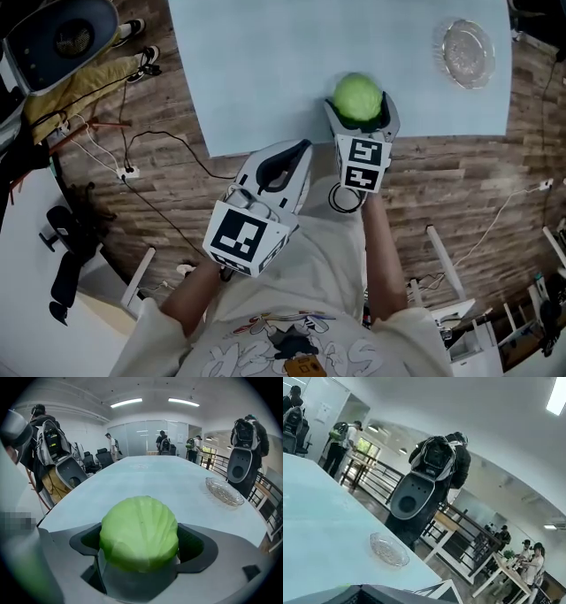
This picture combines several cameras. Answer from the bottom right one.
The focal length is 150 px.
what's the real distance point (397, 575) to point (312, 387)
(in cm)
393.0
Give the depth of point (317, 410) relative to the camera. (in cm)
273.5
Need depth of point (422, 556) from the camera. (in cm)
252.2
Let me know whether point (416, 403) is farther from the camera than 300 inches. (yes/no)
No
